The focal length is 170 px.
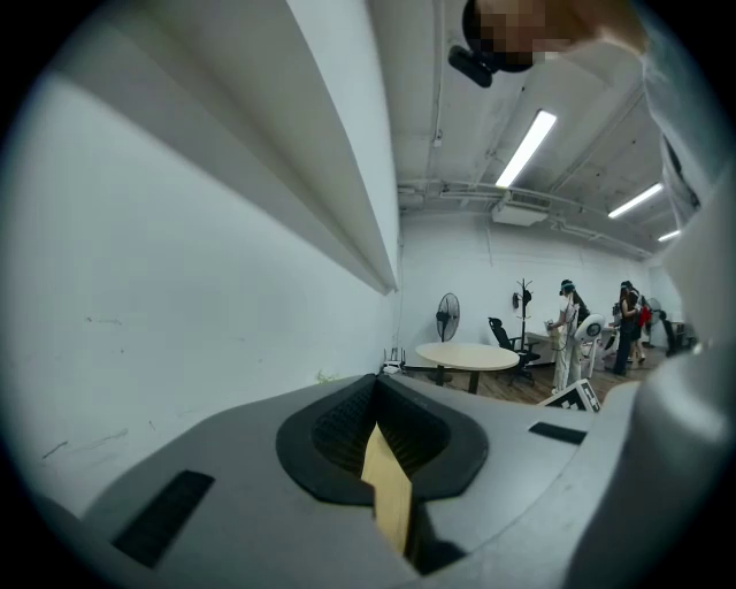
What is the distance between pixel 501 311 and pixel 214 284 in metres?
3.711

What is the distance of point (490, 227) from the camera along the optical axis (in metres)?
2.927

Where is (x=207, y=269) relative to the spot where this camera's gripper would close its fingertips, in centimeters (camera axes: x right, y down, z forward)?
(-22.6, -8.5, 7.3)

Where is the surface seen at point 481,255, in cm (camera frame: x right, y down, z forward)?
(212.2, -71.0, 292.5)

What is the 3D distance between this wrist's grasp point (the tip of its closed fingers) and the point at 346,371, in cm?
81.7

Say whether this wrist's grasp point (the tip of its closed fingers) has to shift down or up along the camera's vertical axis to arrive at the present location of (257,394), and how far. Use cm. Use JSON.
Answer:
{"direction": "down", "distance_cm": 14.4}

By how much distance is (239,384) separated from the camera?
0.238 metres

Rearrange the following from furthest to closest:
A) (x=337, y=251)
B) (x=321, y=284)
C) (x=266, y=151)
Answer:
(x=337, y=251) → (x=321, y=284) → (x=266, y=151)

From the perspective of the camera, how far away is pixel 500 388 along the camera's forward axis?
2.082 metres

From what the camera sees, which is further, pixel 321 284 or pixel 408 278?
pixel 408 278

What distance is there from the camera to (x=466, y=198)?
2.609 m

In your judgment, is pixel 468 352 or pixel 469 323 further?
pixel 469 323

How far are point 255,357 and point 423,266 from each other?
3167 mm

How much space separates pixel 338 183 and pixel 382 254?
2.119ft

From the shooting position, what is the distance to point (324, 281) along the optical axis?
0.567 metres

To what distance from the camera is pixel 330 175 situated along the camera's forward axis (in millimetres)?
372

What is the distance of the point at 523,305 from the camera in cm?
252.9

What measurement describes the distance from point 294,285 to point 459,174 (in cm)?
296.3

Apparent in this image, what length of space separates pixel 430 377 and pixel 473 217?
314.8cm

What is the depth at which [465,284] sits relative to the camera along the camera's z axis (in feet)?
9.648

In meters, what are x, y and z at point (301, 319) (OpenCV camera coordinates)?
(-0.178, 0.068, 0.438)

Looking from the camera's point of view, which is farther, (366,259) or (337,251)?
(366,259)

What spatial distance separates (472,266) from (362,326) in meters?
2.749

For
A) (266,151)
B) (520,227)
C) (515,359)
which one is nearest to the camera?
(266,151)

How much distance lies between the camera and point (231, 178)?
0.195 m

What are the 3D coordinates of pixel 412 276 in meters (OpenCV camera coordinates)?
(0.797, -0.310, 3.157)

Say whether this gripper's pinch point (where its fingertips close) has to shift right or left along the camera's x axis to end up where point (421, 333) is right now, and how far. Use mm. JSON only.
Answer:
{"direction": "right", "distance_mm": 931}
